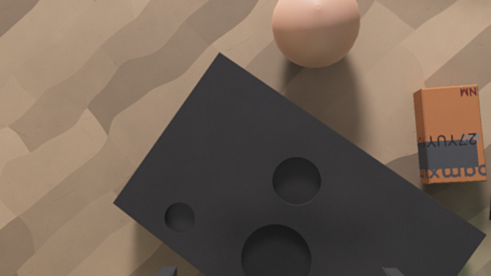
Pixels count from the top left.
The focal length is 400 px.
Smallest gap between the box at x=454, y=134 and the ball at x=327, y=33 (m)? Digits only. 0.050
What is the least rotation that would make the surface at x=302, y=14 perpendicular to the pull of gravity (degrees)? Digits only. 22
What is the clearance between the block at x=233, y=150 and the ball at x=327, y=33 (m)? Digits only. 0.022
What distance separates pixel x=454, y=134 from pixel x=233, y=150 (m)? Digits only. 0.134
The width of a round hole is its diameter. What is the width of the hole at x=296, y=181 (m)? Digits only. 0.028
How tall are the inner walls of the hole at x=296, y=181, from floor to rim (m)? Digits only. 0.006
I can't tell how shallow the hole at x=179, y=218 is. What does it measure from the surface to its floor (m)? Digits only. 0.005
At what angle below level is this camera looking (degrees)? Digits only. 82
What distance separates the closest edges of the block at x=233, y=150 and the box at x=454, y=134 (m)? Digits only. 0.008
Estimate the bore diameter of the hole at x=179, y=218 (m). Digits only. 0.019
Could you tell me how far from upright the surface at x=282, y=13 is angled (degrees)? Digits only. 41
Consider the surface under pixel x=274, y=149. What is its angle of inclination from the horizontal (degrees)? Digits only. 0
